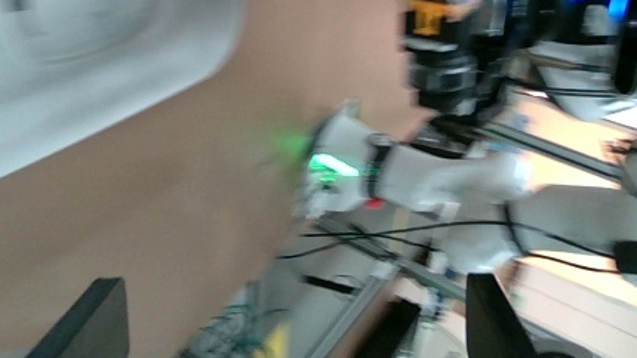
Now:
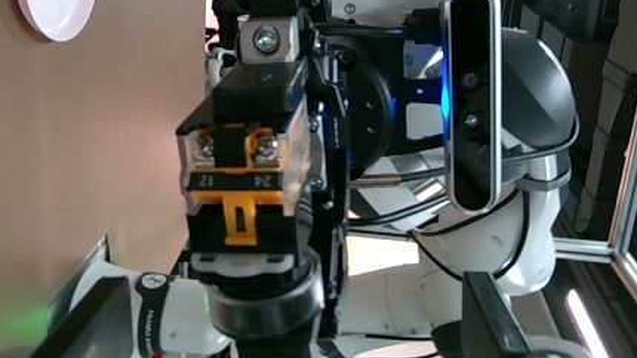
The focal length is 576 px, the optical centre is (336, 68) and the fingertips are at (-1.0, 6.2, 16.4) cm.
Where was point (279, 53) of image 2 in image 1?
out of view
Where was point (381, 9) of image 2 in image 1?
out of view
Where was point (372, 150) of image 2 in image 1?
[543, 27]
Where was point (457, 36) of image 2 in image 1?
out of view
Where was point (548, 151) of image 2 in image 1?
out of view
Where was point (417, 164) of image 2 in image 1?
[592, 58]
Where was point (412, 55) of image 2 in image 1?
out of view
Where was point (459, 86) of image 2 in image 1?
out of view
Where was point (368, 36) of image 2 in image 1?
out of view
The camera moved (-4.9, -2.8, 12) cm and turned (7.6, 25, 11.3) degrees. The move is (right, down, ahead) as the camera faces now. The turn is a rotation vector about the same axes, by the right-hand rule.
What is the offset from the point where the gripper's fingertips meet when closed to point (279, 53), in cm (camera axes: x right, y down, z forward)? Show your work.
In image 1: out of view, so can't triangulate
Depth ≈ 18.1 cm
Right of the camera = (x − centre x) × depth ÷ focal length = (279 − 336) × 18.1 ÷ 576 = -1.8 cm
Down from the camera = (y − centre y) × depth ÷ focal length = (53 − 68) × 18.1 ÷ 576 = -0.5 cm
From the fingertips = (right, down, depth) − fingertips = (-1.8, -0.5, 18.1) − (-1.0, 6.2, 16.4) = (-0.8, -6.7, 1.7) cm
Is that point where the fingertips would close? no
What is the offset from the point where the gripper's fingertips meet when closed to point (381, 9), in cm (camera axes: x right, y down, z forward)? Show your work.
In image 1: out of view, so can't triangulate
Depth ≈ 30.6 cm
Right of the camera = (x − centre x) × depth ÷ focal length = (381 − 336) × 30.6 ÷ 576 = 2.4 cm
Down from the camera = (y − centre y) × depth ÷ focal length = (9 − 68) × 30.6 ÷ 576 = -3.1 cm
From the fingertips = (right, down, depth) − fingertips = (2.4, -3.1, 30.6) − (-1.0, 6.2, 16.4) = (3.4, -9.3, 14.2) cm
Is that point where the fingertips would close? no
